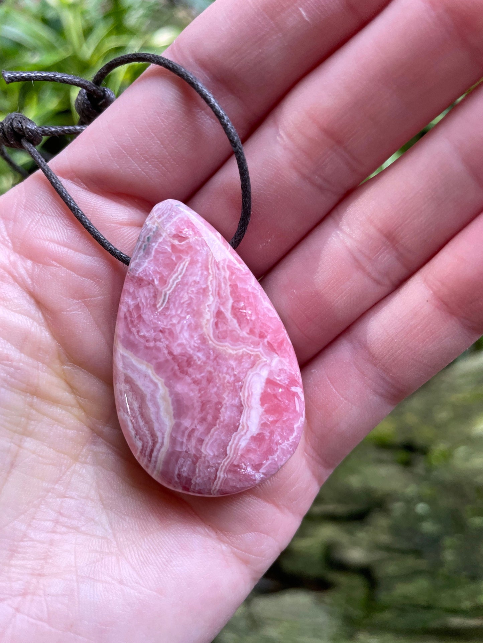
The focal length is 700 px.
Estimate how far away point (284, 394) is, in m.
0.11
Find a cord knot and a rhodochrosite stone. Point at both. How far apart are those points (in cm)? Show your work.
Cord knot: pixel (93, 104), depth ≈ 12.4 cm
Rhodochrosite stone: pixel (202, 362), depth ≈ 11.1 cm
Gap across the image ≈ 4.9 cm
Depth gap = 12.4 - 11.1 = 1.3 cm
Distance = √(gap across the image² + depth gap²) = √(4.9² + 1.3²) = 5.1 cm
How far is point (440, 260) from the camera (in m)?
0.12
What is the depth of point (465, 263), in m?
0.11
